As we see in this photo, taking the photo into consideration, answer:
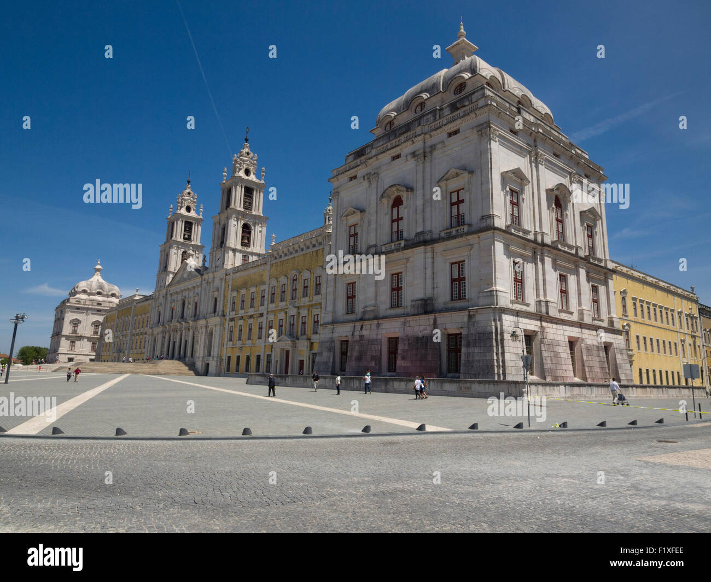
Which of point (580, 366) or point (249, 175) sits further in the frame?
point (249, 175)

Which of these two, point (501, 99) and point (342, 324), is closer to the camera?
point (501, 99)

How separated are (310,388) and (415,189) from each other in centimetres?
1649

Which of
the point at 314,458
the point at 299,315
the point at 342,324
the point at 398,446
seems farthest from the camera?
the point at 299,315

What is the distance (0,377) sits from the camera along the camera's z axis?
40062mm

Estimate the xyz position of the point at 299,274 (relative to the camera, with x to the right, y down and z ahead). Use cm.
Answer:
(-617, -188, 4969)

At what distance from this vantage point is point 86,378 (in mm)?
42969

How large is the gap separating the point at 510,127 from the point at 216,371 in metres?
48.1

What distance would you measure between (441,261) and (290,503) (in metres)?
26.1

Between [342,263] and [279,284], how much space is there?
16901 mm

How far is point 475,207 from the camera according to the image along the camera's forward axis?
1156 inches

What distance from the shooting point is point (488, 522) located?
4.98 meters

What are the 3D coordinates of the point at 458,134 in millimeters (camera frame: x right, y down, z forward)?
(7166, -10968, 31250)

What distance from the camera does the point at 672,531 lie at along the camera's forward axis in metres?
4.80

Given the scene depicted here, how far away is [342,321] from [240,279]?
28.3m

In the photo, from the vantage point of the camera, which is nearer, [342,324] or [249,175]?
[342,324]

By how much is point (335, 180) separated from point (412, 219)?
10972 millimetres

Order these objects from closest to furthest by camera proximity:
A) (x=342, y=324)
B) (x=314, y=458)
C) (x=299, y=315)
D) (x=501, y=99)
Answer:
(x=314, y=458), (x=501, y=99), (x=342, y=324), (x=299, y=315)

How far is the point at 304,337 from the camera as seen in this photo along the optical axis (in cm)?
4697

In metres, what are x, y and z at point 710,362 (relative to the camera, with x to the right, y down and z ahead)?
(50.04, 10.03, 63.09)

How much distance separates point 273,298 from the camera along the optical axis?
5353 cm

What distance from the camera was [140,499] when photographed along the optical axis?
5.72 m

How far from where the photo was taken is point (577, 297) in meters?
33.0
